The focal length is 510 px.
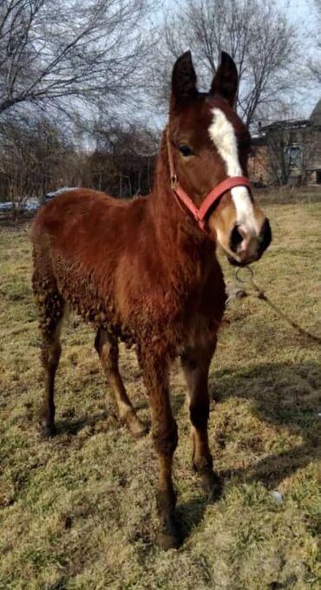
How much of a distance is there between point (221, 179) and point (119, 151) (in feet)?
65.5

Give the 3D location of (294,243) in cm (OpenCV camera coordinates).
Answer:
(280, -108, 1061)

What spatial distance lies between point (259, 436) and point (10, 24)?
16.0m

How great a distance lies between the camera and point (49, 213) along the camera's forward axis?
13.1ft

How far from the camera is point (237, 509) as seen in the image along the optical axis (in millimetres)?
2826

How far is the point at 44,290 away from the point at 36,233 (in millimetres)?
475

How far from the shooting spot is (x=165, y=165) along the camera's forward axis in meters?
2.54

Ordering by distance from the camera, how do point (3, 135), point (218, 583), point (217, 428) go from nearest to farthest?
point (218, 583) < point (217, 428) < point (3, 135)

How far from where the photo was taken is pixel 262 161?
103 ft

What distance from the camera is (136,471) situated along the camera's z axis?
3.25 metres

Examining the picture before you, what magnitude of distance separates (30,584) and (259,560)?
3.64 feet

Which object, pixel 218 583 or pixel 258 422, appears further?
pixel 258 422

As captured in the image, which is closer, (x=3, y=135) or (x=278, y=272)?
(x=278, y=272)

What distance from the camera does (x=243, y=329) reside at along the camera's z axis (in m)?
5.63

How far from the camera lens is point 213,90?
2428 millimetres

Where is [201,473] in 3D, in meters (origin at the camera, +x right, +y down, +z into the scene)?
(0.25, 1.07, 3.04)

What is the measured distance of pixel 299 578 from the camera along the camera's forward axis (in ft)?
7.70

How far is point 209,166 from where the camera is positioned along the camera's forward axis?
213 cm

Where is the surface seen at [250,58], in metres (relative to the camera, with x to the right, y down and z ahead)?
(5.94, -15.63, 33.53)

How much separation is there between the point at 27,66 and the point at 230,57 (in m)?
15.5

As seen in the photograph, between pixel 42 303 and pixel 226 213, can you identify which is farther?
pixel 42 303

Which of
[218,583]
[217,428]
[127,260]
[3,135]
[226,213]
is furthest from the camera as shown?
[3,135]

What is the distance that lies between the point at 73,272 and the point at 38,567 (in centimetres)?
175
